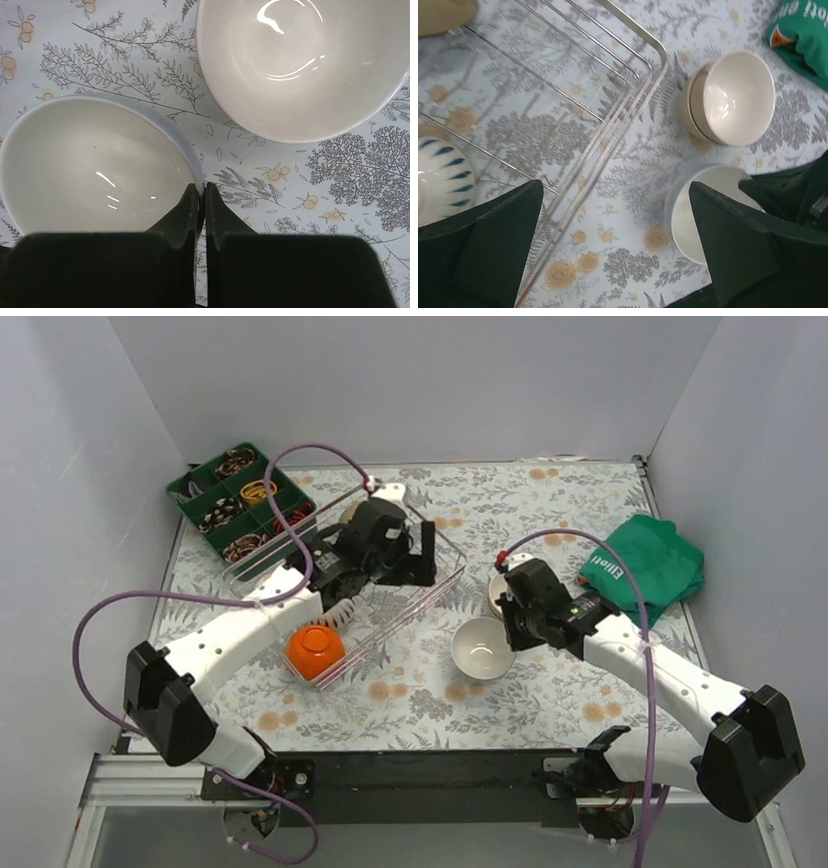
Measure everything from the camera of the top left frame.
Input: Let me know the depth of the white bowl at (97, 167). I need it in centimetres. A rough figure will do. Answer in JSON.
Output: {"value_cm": 18}
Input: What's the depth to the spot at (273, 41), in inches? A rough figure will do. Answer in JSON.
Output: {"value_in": 7}
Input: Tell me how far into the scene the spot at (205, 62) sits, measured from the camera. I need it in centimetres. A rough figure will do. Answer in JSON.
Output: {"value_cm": 13}
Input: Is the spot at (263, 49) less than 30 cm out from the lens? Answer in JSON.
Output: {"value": true}
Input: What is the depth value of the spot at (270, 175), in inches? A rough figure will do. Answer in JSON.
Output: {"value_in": 9}
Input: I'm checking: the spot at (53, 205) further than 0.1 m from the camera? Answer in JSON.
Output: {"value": true}
